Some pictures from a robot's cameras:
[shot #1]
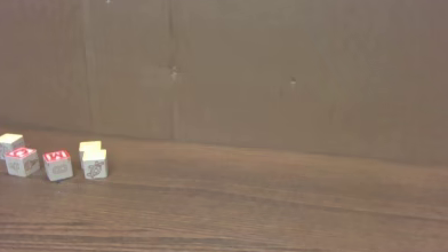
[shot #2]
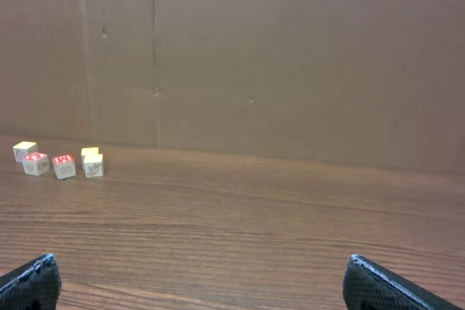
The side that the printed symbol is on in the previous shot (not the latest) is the left.
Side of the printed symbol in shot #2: left.
